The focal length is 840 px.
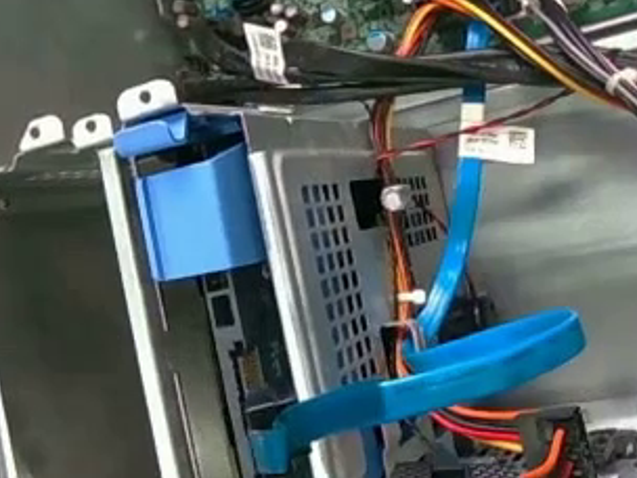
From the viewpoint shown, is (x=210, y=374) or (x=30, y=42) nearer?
(x=210, y=374)

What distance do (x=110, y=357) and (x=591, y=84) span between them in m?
0.180

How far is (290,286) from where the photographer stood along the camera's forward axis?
20.7 cm

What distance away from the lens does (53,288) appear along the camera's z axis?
27.4 cm

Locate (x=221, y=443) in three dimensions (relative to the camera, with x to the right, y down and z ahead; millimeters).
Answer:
(-24, 50, 212)

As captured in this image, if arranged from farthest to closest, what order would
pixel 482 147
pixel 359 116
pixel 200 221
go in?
pixel 359 116 → pixel 482 147 → pixel 200 221

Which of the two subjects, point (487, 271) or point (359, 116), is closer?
point (359, 116)

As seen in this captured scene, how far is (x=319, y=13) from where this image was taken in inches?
13.14

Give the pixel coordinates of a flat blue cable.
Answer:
(466, 372)

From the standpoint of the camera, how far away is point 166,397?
21.7cm

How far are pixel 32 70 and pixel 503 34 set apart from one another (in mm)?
149

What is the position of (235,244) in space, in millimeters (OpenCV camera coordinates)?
(-19, 1, 203)

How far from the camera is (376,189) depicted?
0.270 m

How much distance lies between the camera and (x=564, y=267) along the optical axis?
32.1cm

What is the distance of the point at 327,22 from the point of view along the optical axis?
0.327 meters

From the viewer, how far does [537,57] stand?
0.808ft

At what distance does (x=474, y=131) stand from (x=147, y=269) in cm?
11.2

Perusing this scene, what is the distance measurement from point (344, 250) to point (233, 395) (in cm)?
5.5
